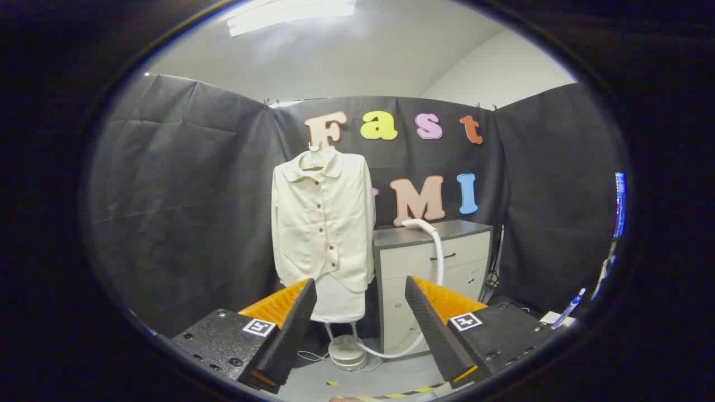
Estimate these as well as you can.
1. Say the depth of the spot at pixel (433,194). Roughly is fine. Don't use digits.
One thousand seventy-two millimetres.
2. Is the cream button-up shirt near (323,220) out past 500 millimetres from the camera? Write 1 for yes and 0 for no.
1
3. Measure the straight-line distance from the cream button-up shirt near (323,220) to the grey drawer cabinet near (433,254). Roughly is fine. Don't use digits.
Four hundred forty-one millimetres.
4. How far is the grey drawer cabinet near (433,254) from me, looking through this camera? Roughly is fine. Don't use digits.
Six hundred forty-one millimetres.
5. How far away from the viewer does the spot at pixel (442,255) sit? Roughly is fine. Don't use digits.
Five hundred ninety-nine millimetres.
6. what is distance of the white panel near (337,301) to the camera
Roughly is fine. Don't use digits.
Six hundred forty-eight millimetres.
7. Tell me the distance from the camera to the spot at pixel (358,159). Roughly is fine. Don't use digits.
Seven hundred thirteen millimetres.
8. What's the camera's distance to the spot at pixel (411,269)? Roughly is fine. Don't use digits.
Six hundred forty-four millimetres.
